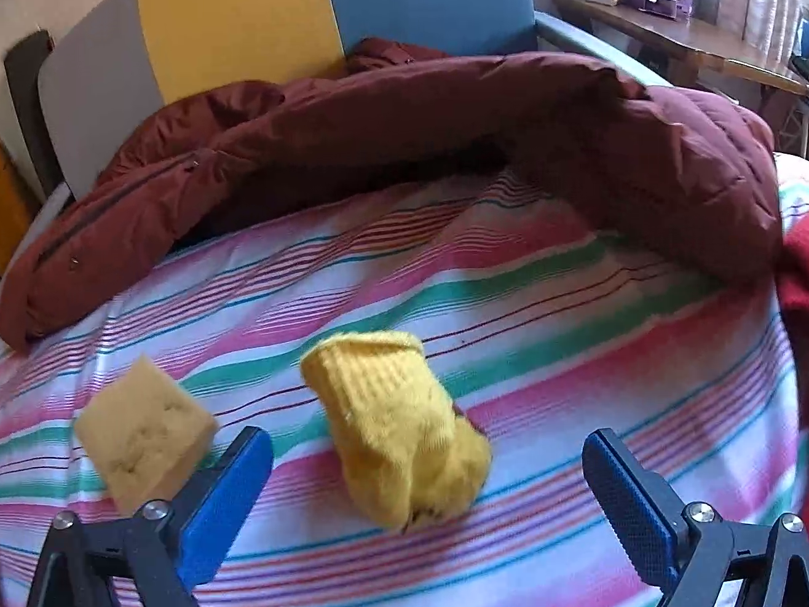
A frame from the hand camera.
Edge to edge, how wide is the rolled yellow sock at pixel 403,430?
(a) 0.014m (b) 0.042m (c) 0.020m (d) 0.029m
(b)

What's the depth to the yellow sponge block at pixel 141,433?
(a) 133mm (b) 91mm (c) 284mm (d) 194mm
(a)

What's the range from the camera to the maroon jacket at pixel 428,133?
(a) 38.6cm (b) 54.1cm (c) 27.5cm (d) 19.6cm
(d)

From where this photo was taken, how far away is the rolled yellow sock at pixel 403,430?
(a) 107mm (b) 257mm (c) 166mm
(a)

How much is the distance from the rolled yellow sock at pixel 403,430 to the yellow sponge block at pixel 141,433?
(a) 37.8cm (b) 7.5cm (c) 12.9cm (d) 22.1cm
(c)

